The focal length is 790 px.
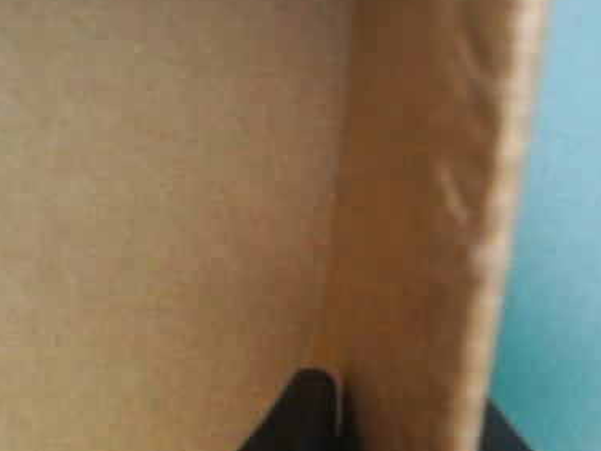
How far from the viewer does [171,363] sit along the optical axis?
212 millimetres

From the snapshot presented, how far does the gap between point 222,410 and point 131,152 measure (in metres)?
0.07

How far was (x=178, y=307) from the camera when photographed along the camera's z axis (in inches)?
8.34

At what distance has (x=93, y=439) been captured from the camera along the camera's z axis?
0.22 metres

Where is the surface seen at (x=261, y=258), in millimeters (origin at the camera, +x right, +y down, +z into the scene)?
(-10, 9, 207)

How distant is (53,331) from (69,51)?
74 millimetres

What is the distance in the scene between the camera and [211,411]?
0.690 ft

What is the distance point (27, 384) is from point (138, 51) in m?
0.09

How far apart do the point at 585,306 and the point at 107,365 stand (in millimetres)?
126

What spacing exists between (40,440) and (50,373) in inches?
0.70

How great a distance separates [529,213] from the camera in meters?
0.20

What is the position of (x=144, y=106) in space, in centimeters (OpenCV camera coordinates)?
(-4.0, -3.1, 21.0)

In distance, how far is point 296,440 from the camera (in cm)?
9.5

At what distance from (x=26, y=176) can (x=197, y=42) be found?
0.193ft

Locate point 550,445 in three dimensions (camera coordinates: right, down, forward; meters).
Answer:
(0.064, 0.057, 0.199)

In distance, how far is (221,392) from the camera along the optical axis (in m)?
0.21

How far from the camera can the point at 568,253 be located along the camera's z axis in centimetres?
19.8

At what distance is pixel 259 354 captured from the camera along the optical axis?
20.8 centimetres
